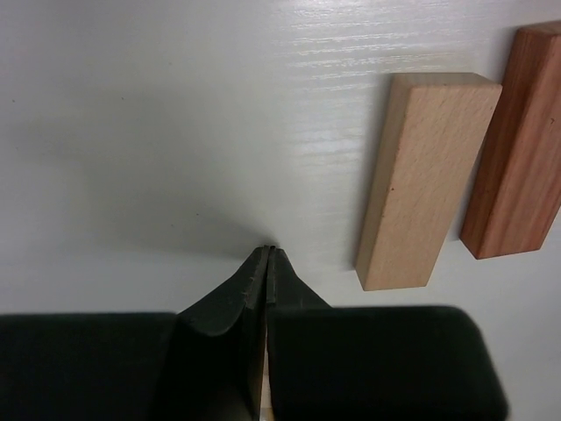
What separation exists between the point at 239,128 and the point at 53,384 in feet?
0.314

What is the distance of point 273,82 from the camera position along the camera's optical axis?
10.8 cm

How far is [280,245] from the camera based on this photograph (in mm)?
148

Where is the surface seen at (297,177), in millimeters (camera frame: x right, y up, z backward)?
(5, 12, -129)

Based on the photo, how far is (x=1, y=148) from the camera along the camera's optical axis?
11.0 cm

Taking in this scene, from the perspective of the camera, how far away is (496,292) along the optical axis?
0.186m

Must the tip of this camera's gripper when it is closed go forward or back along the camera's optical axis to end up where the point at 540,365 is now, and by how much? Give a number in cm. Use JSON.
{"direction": "forward", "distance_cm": 9.4}

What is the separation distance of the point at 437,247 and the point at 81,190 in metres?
0.140

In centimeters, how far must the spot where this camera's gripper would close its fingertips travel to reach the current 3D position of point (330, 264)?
3.0

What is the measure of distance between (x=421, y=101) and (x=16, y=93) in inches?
4.82

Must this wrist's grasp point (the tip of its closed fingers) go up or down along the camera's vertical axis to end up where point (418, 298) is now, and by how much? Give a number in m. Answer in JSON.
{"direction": "down", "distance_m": 0.028}

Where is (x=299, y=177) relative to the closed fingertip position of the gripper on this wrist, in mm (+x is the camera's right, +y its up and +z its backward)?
(13, 31, 20)

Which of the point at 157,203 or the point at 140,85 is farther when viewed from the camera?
the point at 157,203

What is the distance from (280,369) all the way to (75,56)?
0.107 meters

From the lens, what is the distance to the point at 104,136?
0.112 metres

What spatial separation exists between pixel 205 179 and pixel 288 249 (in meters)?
0.048

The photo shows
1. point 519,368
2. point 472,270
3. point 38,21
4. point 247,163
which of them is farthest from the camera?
point 519,368

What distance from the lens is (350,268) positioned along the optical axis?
16.1 cm

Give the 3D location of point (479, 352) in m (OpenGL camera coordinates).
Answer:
(0.019, -0.014, -0.033)

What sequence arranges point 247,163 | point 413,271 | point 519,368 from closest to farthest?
point 247,163 < point 413,271 < point 519,368

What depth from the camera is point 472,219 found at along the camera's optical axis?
14.6 cm

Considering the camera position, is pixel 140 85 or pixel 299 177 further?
pixel 299 177

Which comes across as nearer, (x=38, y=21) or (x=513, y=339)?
(x=38, y=21)

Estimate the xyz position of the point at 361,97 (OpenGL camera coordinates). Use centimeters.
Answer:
(2.6, 3.8, -11.4)

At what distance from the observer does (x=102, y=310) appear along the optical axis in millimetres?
159

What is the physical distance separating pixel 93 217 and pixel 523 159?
0.520ft

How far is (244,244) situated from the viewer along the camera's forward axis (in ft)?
0.477
